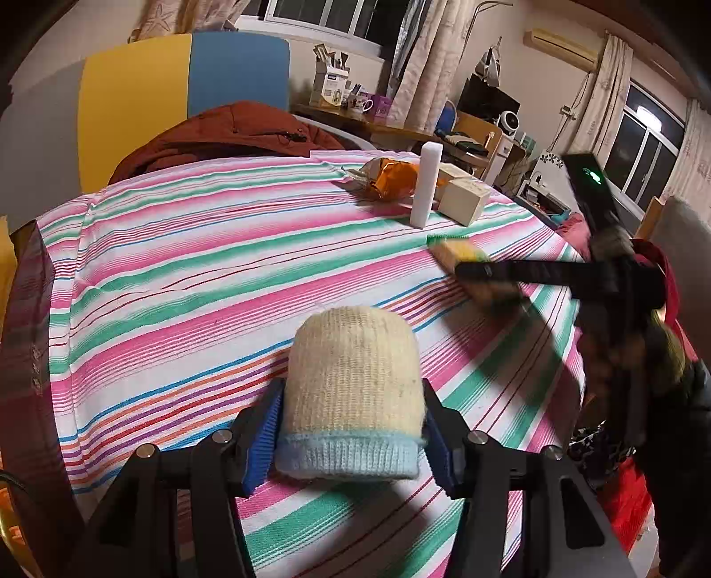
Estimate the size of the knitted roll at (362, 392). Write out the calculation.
Physical span ≈ 5.3 cm
Edge pixels: (285, 391), (423, 393)
Span in the image = √((423 − 285)² + (393 − 391)²) = 138 px
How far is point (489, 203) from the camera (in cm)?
48.6
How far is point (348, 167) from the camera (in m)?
0.40
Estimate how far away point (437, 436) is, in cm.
8.0
